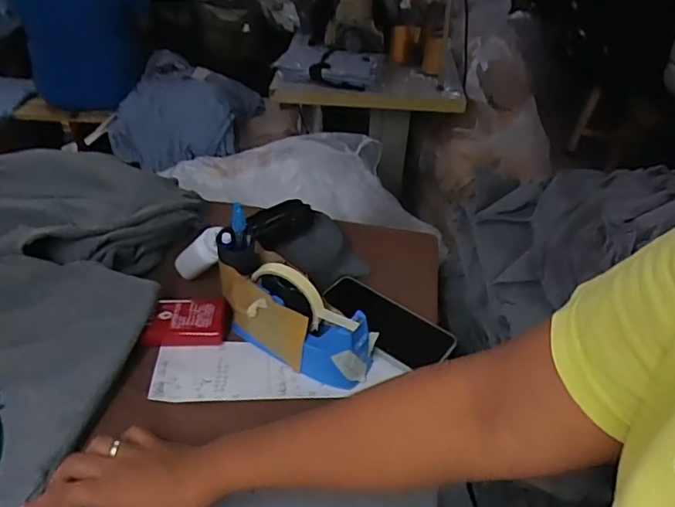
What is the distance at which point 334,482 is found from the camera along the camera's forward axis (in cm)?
38.5

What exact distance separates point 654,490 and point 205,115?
1.759 metres

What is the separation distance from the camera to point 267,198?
90.0cm

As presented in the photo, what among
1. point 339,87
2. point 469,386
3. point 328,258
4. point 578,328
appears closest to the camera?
point 578,328

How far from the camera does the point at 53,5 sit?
1.547 metres

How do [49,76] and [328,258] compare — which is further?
[49,76]

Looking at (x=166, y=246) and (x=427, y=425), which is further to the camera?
(x=166, y=246)

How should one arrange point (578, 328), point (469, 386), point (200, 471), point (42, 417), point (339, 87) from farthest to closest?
point (339, 87)
point (42, 417)
point (200, 471)
point (469, 386)
point (578, 328)

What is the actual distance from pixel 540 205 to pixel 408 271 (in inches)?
7.89

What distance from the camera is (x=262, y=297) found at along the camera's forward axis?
562mm

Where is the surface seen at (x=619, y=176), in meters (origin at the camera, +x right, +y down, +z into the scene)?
(0.418, -0.114, 0.784)

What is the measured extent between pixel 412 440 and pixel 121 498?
0.231 m

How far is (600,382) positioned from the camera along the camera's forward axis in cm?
26.2

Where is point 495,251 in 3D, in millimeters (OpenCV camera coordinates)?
(217, -3, 729)

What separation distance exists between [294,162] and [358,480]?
66.4cm

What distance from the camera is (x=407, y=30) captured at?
58.79 inches

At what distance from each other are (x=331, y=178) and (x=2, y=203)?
0.506 metres

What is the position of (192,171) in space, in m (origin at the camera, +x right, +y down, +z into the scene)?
(-0.260, -0.147, 0.953)

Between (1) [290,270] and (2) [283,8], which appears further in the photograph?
(2) [283,8]

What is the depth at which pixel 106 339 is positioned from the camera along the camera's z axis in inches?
21.49

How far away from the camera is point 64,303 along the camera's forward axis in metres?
0.554

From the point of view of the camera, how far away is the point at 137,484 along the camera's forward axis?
0.410m

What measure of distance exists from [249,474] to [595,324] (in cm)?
26.4
